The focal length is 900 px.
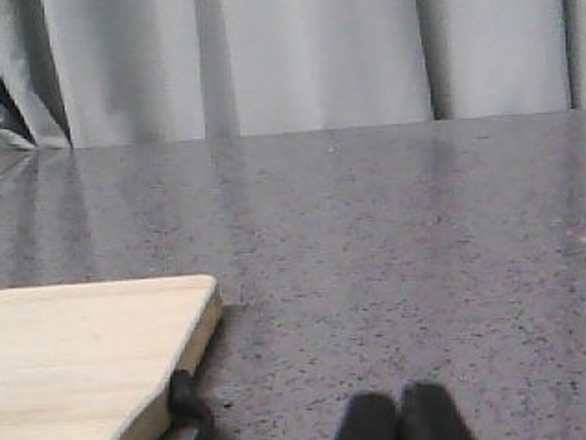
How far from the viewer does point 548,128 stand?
0.651 metres

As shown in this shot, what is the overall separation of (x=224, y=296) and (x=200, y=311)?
5.7cm

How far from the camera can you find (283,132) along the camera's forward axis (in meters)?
0.730

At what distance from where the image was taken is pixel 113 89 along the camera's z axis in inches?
29.25

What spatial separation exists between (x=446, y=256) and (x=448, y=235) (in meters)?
0.027

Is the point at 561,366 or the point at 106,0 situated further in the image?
the point at 106,0

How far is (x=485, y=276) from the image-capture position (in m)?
0.419

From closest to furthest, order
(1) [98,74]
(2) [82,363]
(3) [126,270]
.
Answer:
(2) [82,363]
(3) [126,270]
(1) [98,74]

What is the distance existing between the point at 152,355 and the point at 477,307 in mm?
138

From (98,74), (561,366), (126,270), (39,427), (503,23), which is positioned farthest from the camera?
(98,74)

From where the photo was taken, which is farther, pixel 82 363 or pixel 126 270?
pixel 126 270

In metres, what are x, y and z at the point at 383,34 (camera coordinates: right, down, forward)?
(0.070, -0.144, 0.694)

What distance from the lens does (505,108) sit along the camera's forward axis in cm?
70.8

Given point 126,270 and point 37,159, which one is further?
point 37,159

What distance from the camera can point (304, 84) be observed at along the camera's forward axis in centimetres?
73.0

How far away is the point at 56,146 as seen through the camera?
2.490 feet

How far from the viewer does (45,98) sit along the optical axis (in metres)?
0.750

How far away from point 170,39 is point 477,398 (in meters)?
0.494

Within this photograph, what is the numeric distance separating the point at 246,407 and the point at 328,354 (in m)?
0.045

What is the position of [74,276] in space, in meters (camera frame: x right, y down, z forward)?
(-0.111, 0.029, 0.486)

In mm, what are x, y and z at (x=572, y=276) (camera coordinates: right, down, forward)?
(128, 26, 406)

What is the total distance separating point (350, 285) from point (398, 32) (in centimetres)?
32.3

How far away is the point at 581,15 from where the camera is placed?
671mm
